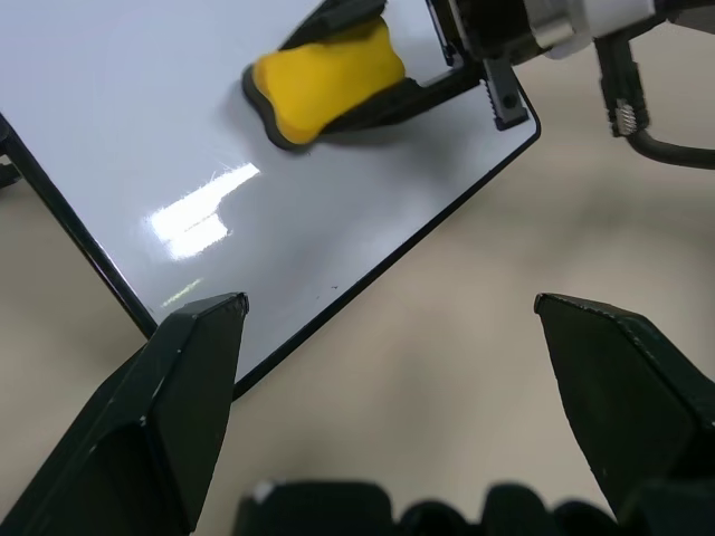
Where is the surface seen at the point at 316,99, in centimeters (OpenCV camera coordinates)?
(-1.6, -6.7, 17.3)

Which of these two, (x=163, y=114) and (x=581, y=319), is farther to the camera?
(x=163, y=114)

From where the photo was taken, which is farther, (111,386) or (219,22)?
(219,22)

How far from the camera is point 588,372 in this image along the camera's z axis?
0.082 m

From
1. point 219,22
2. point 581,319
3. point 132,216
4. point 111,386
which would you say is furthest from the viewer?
point 219,22

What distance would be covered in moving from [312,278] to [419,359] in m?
0.059

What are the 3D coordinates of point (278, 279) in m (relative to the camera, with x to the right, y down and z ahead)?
(-0.031, 0.003, 0.174)

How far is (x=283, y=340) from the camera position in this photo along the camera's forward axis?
6.67 inches

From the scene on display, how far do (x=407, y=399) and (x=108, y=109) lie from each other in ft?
0.510

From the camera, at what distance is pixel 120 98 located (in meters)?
0.154

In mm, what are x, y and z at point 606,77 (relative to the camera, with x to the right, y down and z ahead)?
(92, -71, 161)

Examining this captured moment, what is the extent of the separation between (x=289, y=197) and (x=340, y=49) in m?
0.063

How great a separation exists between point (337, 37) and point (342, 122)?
33 millimetres

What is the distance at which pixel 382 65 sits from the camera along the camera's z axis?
18.7 cm

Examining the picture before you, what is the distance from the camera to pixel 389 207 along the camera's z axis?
0.213 metres

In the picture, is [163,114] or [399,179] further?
[399,179]

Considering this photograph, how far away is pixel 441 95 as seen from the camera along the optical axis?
189mm

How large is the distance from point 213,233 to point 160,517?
0.114 m

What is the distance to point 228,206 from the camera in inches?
6.66

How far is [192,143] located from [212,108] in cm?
1.8

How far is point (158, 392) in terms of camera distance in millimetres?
61

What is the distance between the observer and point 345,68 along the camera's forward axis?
179 mm

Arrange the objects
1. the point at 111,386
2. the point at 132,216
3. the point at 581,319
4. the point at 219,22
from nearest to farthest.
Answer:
1. the point at 111,386
2. the point at 581,319
3. the point at 132,216
4. the point at 219,22
